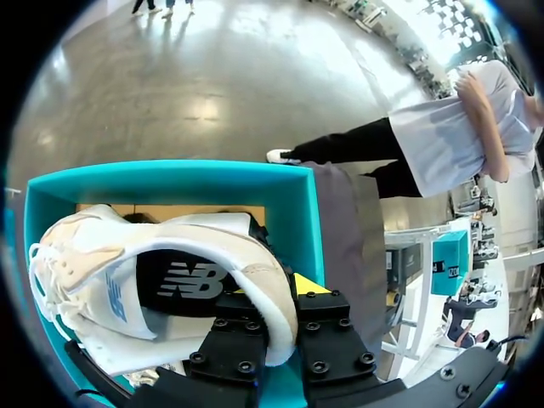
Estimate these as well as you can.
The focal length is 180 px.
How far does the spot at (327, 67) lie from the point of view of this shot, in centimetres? 175.7 cm or so.
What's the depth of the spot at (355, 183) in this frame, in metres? Approximately 0.391 m.
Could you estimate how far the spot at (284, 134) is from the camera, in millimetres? 1280 mm from the camera.
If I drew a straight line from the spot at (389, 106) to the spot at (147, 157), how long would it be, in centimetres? About 326.9 cm.
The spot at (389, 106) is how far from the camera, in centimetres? About 224.1 cm from the camera.
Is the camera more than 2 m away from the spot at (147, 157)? no
